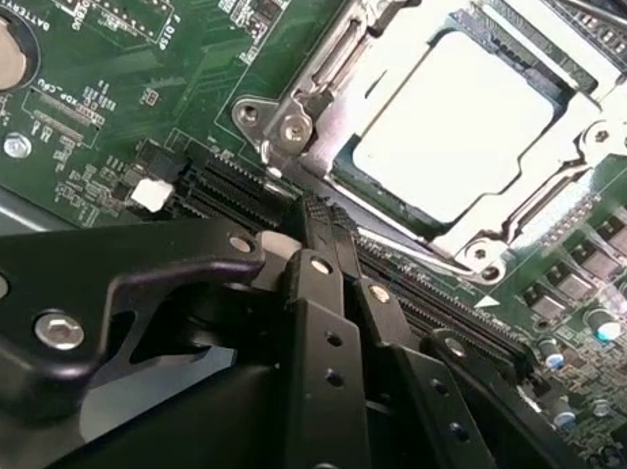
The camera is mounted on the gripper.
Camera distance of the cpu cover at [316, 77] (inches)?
5.6 in
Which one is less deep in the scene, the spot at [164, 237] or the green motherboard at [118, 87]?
the spot at [164, 237]
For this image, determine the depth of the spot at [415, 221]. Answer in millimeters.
167 mm
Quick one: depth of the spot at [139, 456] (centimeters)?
6.1 cm
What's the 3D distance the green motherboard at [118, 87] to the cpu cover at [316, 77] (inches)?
2.2 in
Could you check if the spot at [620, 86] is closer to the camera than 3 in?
no
